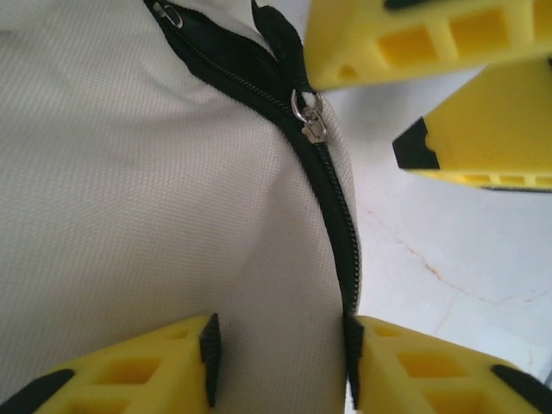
**Move the end effector until it points at the silver zip puller at [308, 116] — how far in each direction, sideways and vertical in cm? Use signs: + is left and down.**
[-1, -5]

**For alignment with the black zip at [333, 198], how should the TCP move across and up or down in its own frame in cm? Use signs: + is left and down.**
[-2, -3]

**Robot, how far forward along the gripper's axis is the silver zip puller at [308, 116] from your fingertips in cm?**
4

**Question for the scene: gripper goes 1 centimeter ahead in its facing direction — is the black zip at [333, 198] still beyond it?**
yep

